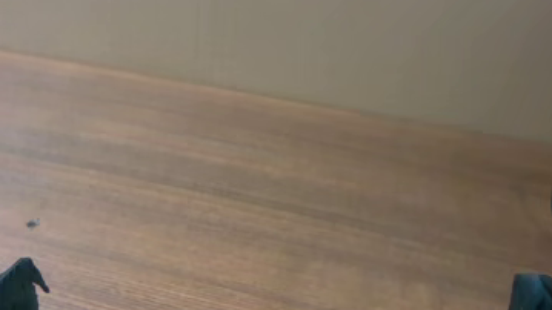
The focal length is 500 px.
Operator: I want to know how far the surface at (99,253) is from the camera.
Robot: Roughly 36.9cm from the viewpoint.
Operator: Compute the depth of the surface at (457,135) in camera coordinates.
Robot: Maybe 59.4cm.
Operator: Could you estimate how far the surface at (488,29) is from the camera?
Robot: Roughly 55.5cm from the viewpoint.
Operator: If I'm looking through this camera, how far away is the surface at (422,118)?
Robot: Estimated at 62.1cm.
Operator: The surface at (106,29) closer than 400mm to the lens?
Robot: No
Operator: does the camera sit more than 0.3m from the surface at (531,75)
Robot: Yes
